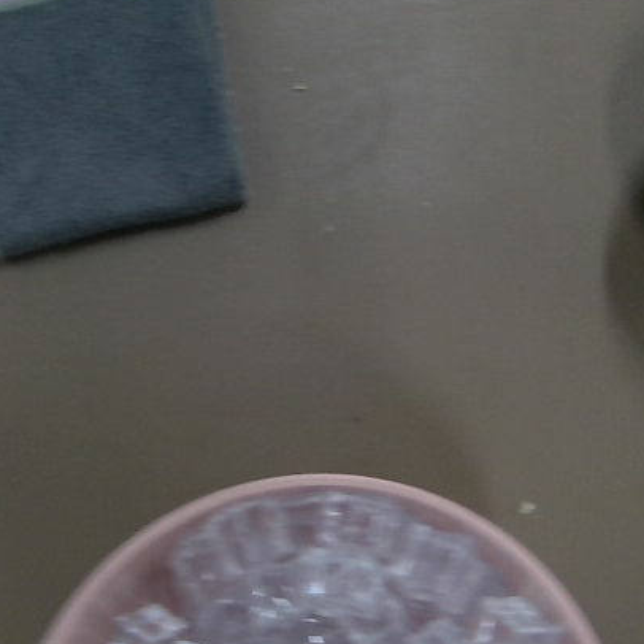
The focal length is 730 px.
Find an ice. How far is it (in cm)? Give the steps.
Pixel: (519, 638)
Edge pixels: (484, 643), (559, 643)
Size in pixels = 559 - 484 = 75 px
Real size ≈ 2.5 cm
Depth = focal length × real size / size in pixels = 730 × 2.5 / 75 = 24.3 cm
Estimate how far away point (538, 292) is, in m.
0.340
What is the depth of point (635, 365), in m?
0.338
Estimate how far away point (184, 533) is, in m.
0.267
